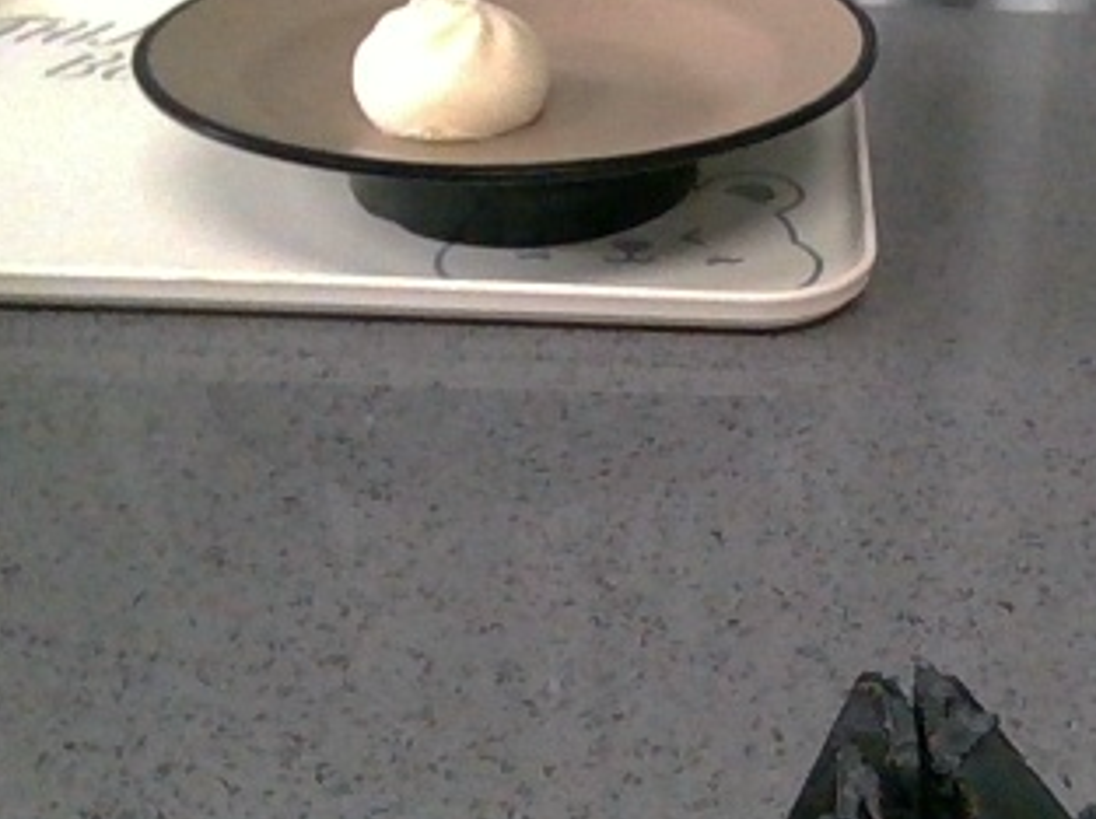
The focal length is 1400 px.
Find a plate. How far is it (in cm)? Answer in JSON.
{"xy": [695, 50], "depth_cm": 49.7}
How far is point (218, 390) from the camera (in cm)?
35.7
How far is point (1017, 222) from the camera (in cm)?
45.7
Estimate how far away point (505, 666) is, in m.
0.272
